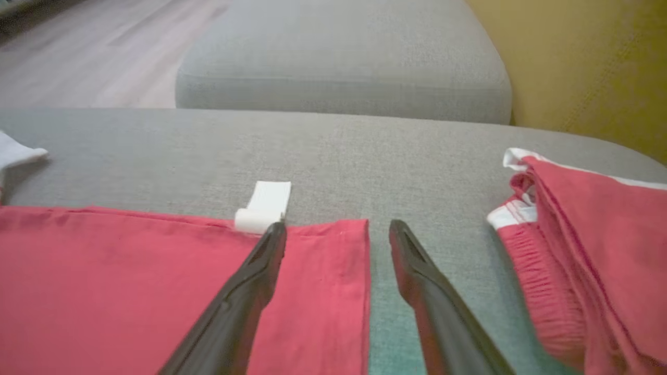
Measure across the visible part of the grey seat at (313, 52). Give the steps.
Physical size ≈ 50.3 cm
Edge pixels: (191, 47), (502, 62)
Size in pixels = sqrt((502 - 191)^2 + (62 - 47)^2) = 311 px
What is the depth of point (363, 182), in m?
0.191
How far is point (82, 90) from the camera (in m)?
1.009
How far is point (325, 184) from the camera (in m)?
0.189
